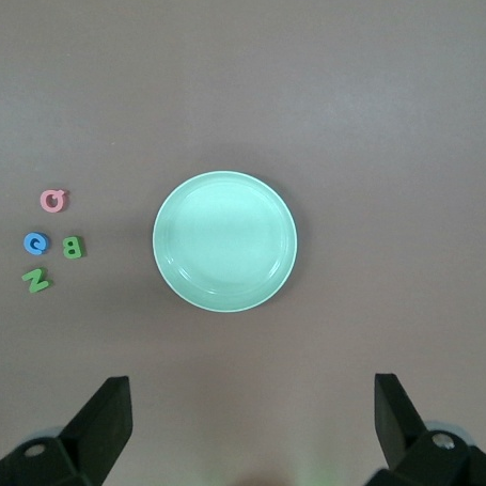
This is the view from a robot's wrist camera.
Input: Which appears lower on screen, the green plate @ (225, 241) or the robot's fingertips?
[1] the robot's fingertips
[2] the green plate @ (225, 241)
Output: [1] the robot's fingertips
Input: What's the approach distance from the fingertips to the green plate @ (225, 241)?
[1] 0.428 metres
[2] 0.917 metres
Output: [1] 0.428 metres
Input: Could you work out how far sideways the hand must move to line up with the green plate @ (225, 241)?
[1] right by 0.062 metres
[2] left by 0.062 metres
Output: [2] left by 0.062 metres
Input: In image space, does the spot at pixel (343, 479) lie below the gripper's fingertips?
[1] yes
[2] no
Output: [1] yes
